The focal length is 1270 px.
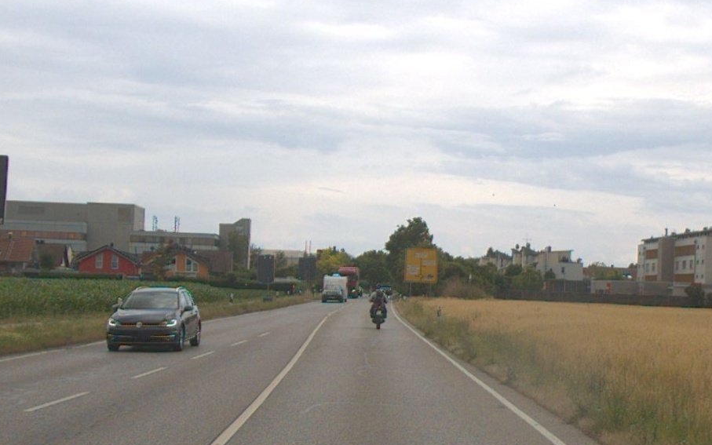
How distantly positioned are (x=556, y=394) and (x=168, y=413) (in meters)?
6.43

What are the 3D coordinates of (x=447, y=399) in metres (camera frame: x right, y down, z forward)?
(1.41, 2.59, 19.39)

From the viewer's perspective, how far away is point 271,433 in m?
13.9

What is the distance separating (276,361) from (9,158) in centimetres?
846

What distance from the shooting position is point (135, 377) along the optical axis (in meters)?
22.4

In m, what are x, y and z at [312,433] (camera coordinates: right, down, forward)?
(-0.49, 2.23, 14.00)

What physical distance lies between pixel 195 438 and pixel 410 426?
9.72 feet

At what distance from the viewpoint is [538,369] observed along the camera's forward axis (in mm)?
25106

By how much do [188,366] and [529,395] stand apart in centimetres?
860

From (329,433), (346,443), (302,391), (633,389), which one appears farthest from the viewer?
(302,391)

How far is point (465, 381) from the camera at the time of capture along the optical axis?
2372 centimetres

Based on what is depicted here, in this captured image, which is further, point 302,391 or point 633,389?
point 302,391

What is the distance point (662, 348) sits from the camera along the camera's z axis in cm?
2181

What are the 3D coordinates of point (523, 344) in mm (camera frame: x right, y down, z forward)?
(3943, 2735, 29651)

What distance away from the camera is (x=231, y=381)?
70.8 ft

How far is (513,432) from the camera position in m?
14.5

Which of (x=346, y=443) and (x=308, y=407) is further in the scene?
(x=308, y=407)

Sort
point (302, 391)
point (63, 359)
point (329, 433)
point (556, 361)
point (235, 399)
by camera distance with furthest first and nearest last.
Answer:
point (63, 359)
point (556, 361)
point (302, 391)
point (235, 399)
point (329, 433)

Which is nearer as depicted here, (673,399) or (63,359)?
(673,399)

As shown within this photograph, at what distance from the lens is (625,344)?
24.1m

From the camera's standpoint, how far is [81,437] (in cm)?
1309

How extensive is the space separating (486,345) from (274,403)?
16777mm

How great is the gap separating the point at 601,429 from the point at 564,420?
1.66m
